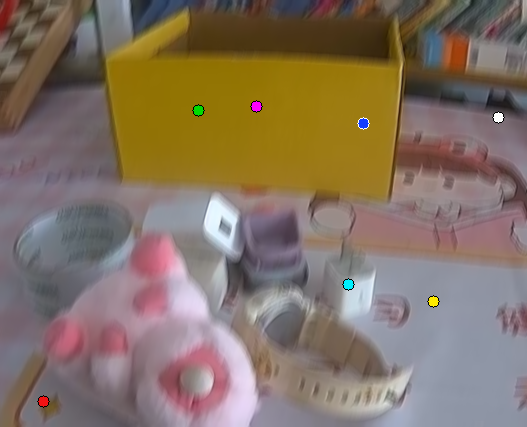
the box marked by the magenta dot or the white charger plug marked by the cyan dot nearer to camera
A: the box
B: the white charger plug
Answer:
B
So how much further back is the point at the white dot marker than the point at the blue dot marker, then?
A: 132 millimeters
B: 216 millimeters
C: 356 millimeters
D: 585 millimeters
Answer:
B
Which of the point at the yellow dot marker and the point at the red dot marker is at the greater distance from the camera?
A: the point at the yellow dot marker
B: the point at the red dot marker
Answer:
A
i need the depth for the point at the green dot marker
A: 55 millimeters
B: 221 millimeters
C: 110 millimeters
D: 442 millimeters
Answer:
D
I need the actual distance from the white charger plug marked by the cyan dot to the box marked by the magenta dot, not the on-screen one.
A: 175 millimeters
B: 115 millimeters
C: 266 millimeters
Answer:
A
